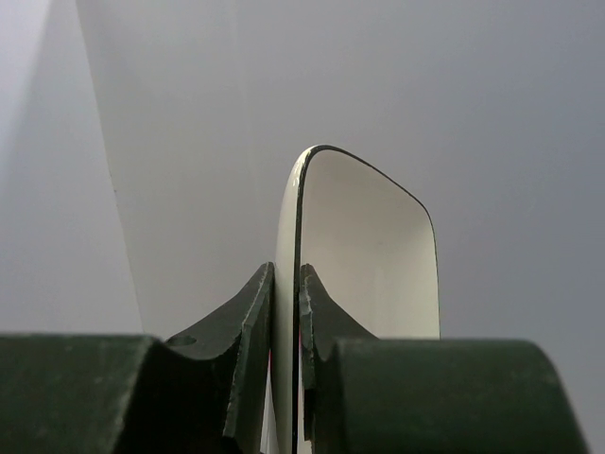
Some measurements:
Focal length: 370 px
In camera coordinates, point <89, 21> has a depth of 68 centimeters.
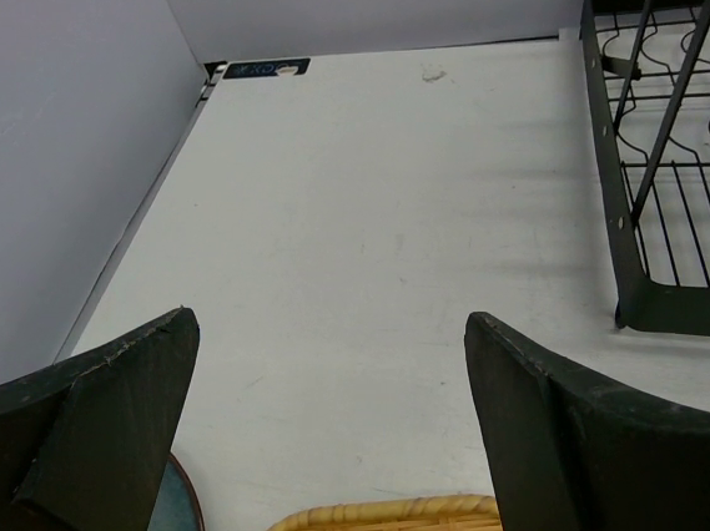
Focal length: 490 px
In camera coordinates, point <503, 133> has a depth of 46 centimeters.
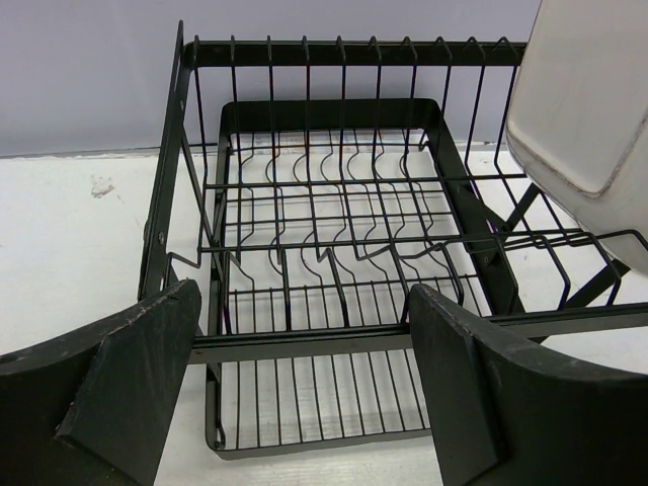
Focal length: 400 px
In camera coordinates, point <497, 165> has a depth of 53 centimeters.
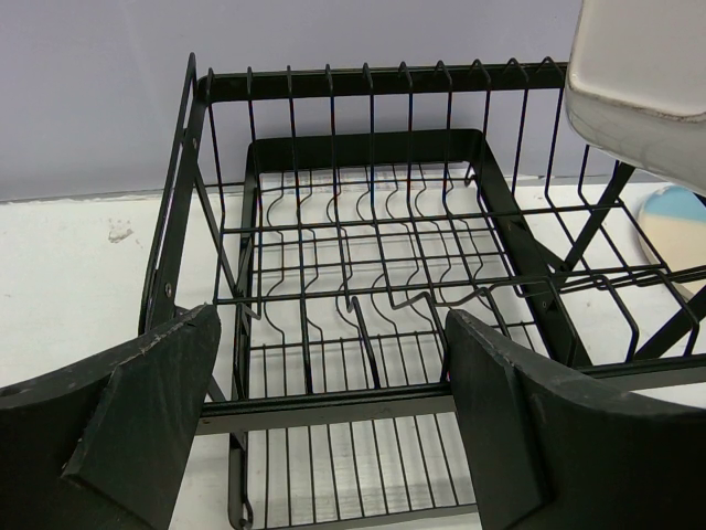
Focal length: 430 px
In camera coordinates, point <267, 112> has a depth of 49 centimeters.
